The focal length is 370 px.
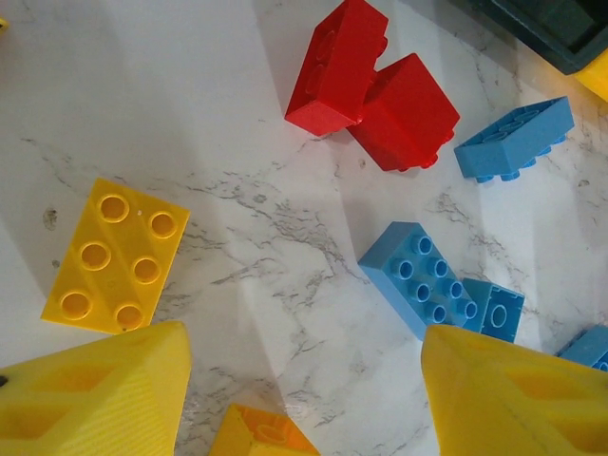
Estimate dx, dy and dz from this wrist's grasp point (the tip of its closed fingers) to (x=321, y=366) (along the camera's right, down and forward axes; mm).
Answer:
(8, 39, 86)

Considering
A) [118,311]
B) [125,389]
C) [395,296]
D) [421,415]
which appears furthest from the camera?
[421,415]

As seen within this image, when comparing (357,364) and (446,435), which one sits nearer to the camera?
(446,435)

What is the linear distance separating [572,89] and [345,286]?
231mm

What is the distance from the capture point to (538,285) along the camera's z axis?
0.257m

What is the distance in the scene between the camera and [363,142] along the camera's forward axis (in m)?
0.183

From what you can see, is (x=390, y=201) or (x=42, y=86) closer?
(x=42, y=86)

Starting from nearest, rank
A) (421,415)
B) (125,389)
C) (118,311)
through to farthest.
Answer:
1. (125,389)
2. (118,311)
3. (421,415)

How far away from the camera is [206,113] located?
6.01 inches

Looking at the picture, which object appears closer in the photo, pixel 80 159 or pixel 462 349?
pixel 462 349

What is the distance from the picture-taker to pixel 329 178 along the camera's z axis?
0.179 meters

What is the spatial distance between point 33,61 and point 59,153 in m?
0.032

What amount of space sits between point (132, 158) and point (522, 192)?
0.770 ft

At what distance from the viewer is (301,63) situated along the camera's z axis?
17.0cm

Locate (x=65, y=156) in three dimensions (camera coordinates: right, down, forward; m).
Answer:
(-0.085, -0.025, 0.131)

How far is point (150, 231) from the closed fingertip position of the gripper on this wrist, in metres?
0.065

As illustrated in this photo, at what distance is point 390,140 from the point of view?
6.57 inches

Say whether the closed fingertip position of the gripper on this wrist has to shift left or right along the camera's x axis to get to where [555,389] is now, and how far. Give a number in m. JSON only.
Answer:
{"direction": "right", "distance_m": 0.045}

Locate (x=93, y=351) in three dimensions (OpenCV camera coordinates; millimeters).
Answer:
(-42, 25, 75)

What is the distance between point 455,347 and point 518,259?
20.3cm

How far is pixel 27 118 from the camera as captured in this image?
0.413 ft

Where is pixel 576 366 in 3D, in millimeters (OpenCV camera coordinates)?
(51, 26, 69)

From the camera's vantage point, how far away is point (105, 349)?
76 mm

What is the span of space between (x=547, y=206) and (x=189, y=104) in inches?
9.66

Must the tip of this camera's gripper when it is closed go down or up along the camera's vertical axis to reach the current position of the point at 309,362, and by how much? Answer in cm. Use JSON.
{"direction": "down", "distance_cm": 3.6}

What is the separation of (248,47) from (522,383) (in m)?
0.154

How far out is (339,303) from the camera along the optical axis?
185mm
